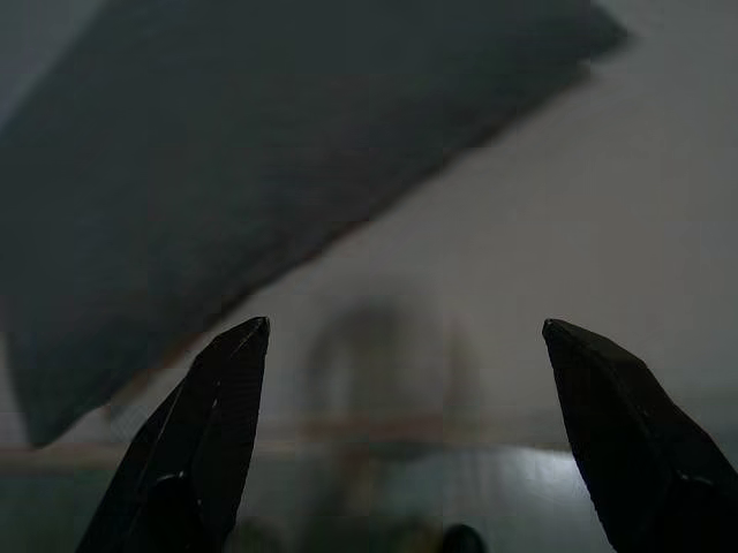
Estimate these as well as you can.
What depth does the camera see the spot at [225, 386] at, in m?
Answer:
Looks like 0.083m.
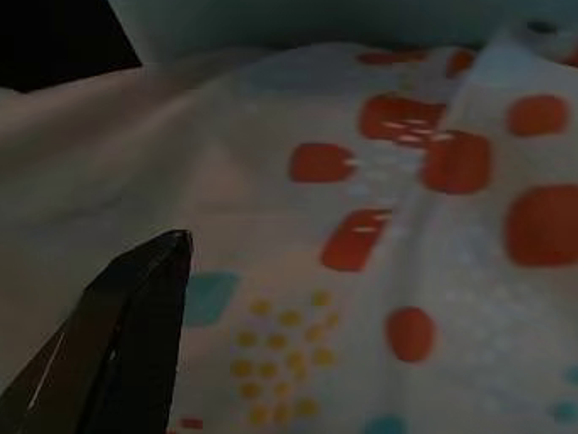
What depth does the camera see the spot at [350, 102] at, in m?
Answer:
Looks like 0.355m.
